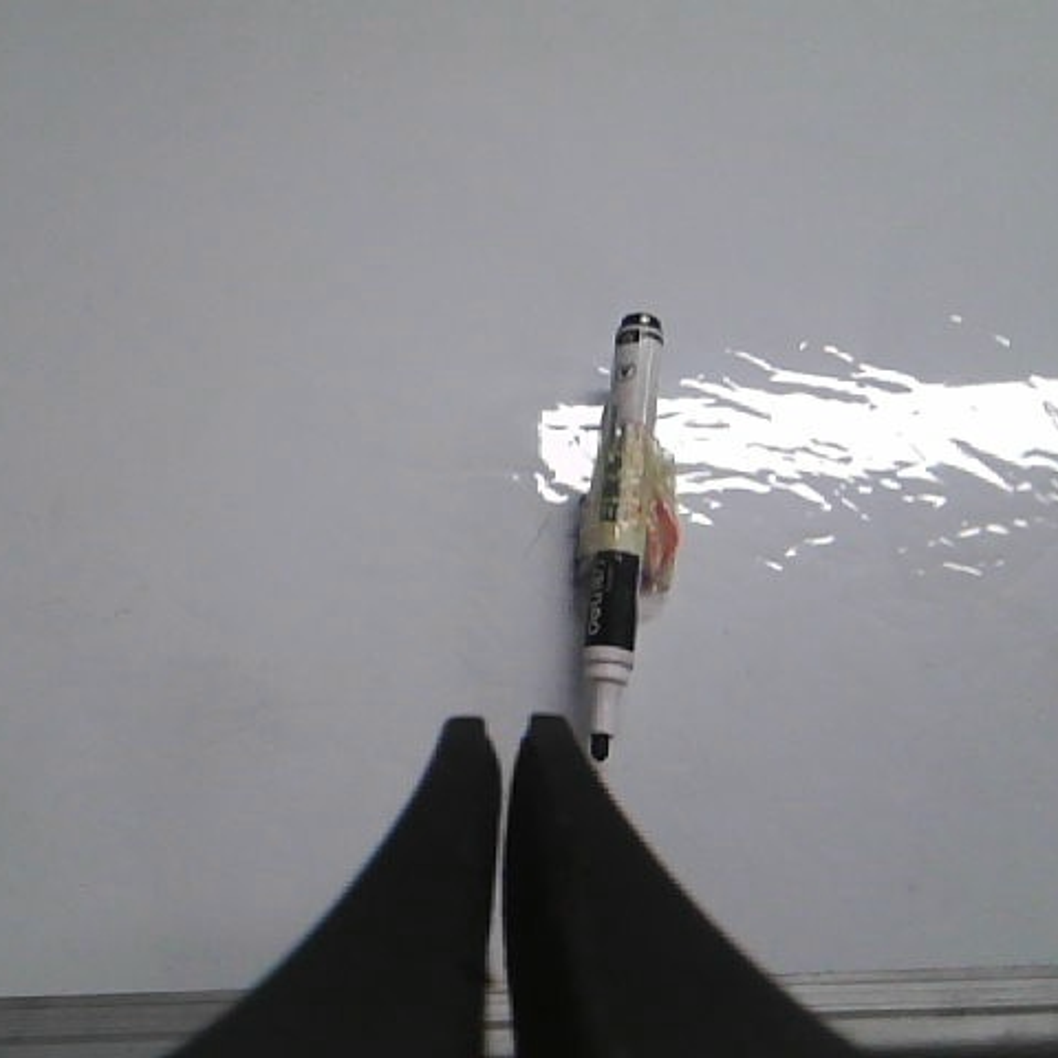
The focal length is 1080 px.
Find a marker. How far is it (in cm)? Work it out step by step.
Position in the image: (613, 534)
Opposite edges: (582, 533), (644, 538)
Apparent span = sqrt((644 - 582)^2 + (538 - 533)^2) = 62 px
Real span ≈ 1.8 cm
Depth = focal length * real span / apparent span = 1080 * 1.8 / 62 = 31.4 cm
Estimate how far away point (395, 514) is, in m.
0.339
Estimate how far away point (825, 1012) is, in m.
0.277
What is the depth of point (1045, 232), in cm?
39.3
